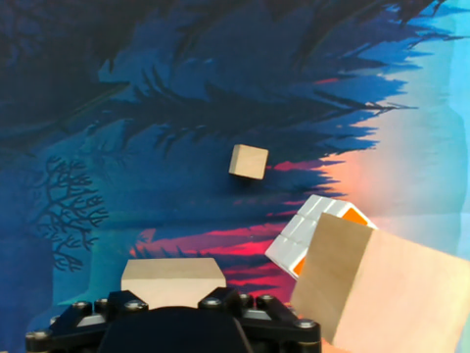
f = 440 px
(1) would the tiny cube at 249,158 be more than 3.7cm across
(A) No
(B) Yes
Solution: A
